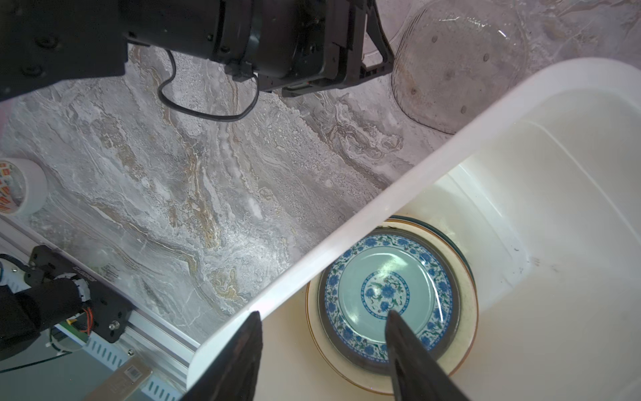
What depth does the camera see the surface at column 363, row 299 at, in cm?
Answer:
26.2 centimetres
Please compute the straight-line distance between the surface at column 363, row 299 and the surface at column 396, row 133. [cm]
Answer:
20.0 centimetres
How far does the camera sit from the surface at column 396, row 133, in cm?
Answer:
29.9 centimetres
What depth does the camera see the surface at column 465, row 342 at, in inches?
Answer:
9.1 inches
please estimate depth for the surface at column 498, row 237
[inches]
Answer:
11.4 inches
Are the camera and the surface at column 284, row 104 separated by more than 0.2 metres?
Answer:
yes
